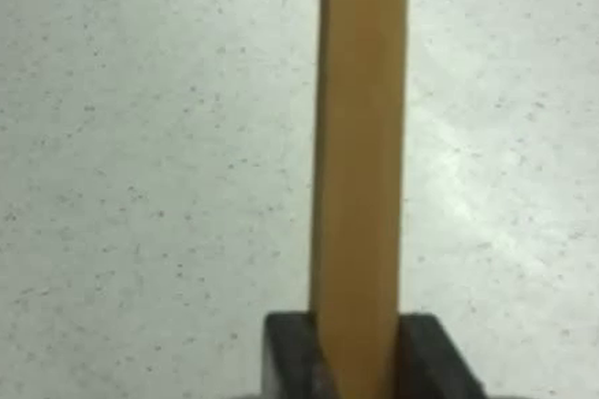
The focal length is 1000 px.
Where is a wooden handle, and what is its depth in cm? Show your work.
Pixel: (361, 34)
Opposite edges: (316, 143), (400, 146)
Apparent size = √((400 − 316)² + (146 − 143)²) = 84 px
True size ≈ 1.3 cm
Distance from the camera = focal length × true size ÷ apparent size = 1000 × 1.3 ÷ 84 = 15.5 cm
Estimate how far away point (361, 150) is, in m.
0.159
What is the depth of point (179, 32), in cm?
38.3
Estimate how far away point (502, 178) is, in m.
0.333
